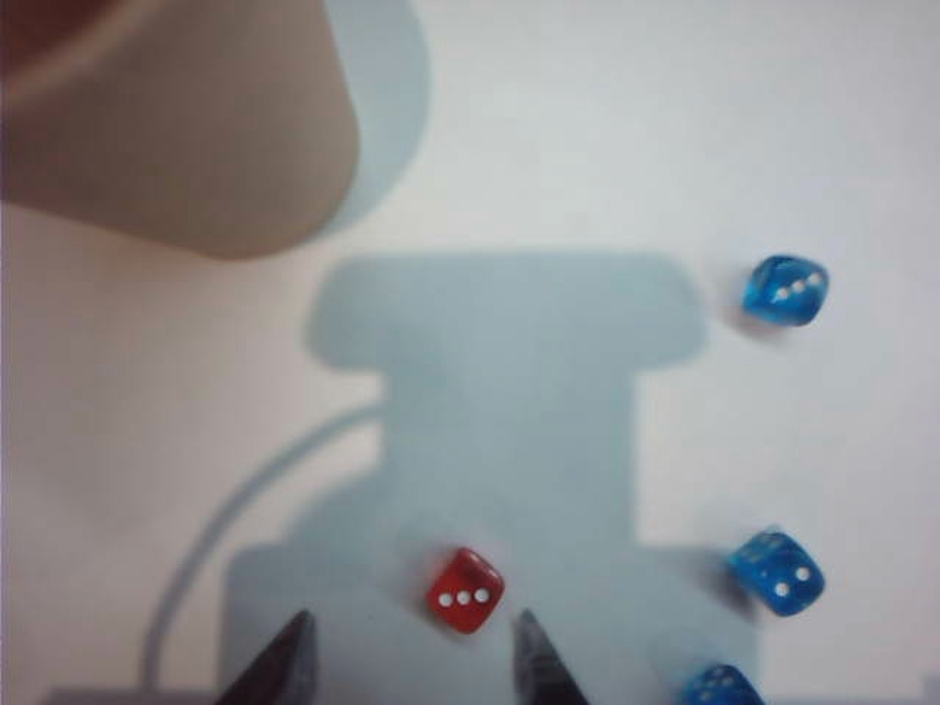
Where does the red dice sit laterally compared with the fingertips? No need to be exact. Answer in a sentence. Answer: It comes to 6mm to the right.
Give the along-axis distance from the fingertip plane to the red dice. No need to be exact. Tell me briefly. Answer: Something like 26mm.
